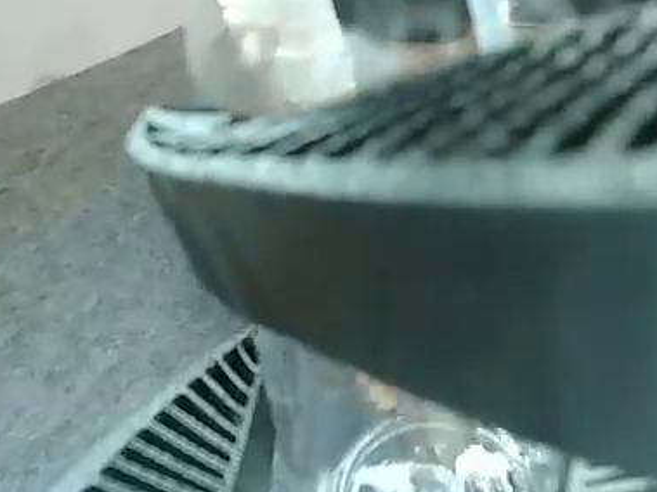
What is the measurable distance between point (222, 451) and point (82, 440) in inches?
8.15

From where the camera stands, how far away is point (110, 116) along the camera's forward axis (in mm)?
420

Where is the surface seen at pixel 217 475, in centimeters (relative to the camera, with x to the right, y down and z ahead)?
(-1.4, 2.9, 9.9)

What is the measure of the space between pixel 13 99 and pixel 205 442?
1.300ft

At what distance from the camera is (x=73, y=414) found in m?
0.299

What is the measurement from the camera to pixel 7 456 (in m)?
0.292

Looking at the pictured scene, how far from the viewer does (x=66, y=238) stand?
36.3 centimetres

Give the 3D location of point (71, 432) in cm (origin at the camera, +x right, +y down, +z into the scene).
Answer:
(-9.5, 6.9, 29.4)

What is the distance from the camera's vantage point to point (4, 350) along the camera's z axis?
0.326 m

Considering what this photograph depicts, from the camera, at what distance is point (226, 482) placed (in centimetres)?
9.8

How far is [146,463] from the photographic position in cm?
9.8

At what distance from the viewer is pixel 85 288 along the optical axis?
0.340m

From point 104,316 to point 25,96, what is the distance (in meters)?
0.184

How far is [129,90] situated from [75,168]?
2.45 inches

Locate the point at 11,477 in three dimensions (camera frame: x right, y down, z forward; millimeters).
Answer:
(-113, 83, 286)

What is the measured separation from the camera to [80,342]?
32.1 cm

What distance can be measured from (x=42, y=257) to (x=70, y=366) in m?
0.067

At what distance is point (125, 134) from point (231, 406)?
1.053 feet
